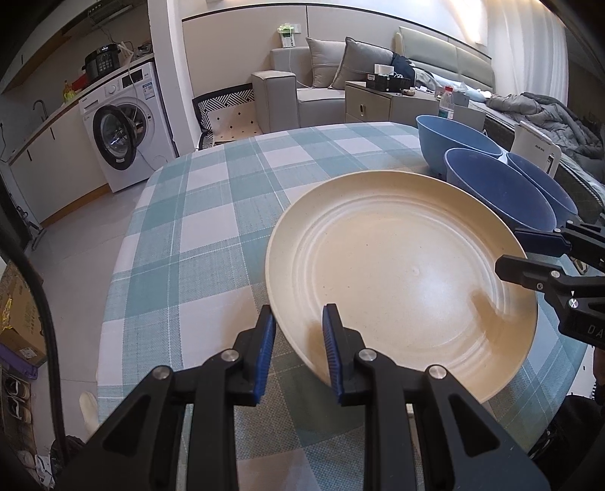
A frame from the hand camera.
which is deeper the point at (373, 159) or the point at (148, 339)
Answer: the point at (373, 159)
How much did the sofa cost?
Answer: The photo doesn't show what the sofa cost, so I can't tell.
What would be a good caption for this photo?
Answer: Robot grippers work around a dining table in a small apartment.
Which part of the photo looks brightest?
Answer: The upper right is brightest, around the pale curtain and the wall beside it.
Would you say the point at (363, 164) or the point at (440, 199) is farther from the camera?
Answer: the point at (363, 164)
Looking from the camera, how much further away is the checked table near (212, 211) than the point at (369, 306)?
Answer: 16.1 cm
